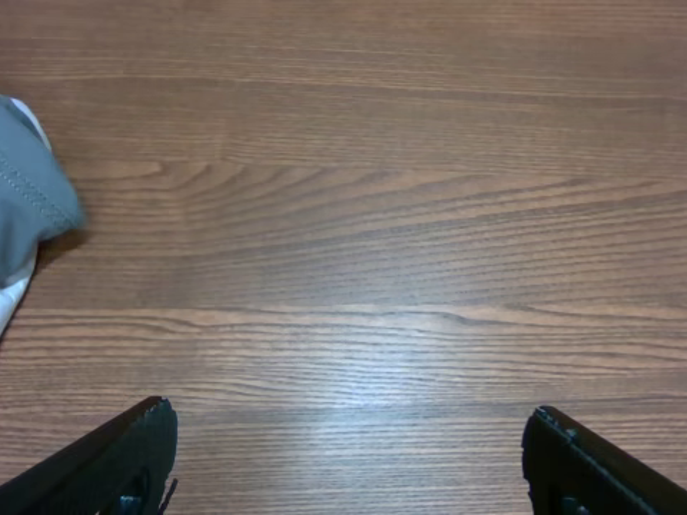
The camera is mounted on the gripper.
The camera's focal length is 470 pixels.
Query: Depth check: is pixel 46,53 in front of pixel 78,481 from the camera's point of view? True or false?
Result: false
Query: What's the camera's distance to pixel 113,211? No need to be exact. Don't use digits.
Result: three hundred fifty-five millimetres
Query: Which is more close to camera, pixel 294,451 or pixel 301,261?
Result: pixel 294,451
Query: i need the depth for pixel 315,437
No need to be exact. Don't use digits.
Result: three hundred nine millimetres
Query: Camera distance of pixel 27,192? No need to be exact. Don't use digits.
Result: two hundred eighty-nine millimetres
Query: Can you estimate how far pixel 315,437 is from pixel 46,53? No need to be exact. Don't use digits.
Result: three hundred ninety-four millimetres
